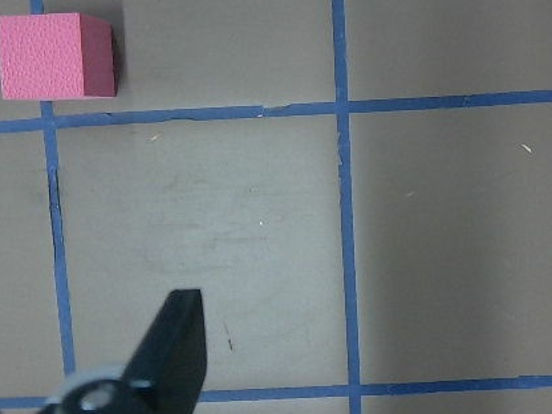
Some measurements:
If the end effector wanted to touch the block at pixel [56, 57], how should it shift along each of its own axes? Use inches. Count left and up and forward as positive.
(+8.7, +1.7, +11.3)

